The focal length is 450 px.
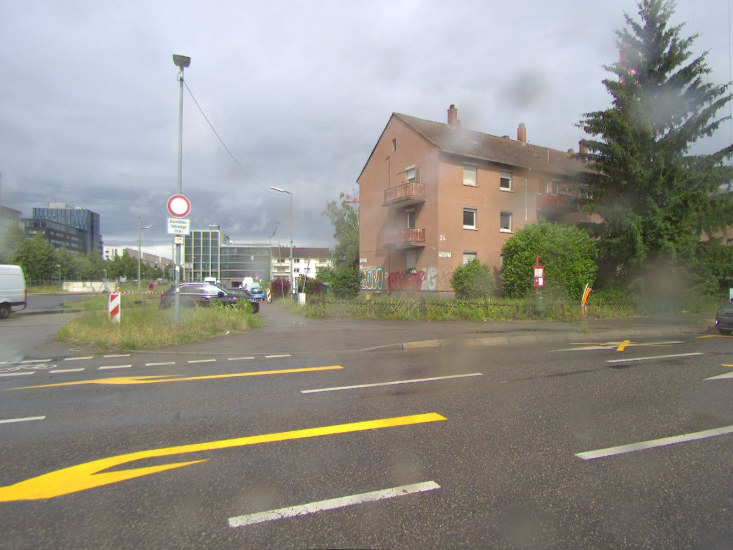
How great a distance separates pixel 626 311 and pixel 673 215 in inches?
375

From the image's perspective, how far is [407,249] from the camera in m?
30.7

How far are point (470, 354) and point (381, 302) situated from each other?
1023 centimetres

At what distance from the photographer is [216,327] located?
40.2 feet

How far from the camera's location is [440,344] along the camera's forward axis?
34.6 feet

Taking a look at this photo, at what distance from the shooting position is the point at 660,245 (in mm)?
24987

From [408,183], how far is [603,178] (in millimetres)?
12442

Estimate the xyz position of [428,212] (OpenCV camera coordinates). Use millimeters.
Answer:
(3890, -3811, 28936)

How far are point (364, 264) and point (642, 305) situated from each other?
19.2 metres

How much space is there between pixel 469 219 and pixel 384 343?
79.9ft

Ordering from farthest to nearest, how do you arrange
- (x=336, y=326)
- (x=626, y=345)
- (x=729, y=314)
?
(x=729, y=314), (x=336, y=326), (x=626, y=345)

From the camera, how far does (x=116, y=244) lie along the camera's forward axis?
1126 cm

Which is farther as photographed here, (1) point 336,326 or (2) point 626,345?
(1) point 336,326

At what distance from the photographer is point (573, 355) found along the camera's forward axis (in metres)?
8.74

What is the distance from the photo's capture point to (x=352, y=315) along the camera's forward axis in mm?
18829

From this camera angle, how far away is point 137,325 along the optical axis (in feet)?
36.6

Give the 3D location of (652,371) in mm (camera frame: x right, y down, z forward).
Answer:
(4525, 1473, 7379)

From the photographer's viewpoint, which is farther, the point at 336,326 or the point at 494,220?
the point at 494,220

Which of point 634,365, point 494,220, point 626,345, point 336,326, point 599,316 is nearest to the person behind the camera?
point 634,365

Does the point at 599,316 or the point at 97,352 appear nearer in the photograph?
the point at 97,352

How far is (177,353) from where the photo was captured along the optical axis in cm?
1149

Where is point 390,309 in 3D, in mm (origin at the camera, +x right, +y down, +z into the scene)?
(952, 1349, 18696)

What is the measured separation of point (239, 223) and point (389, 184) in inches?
839
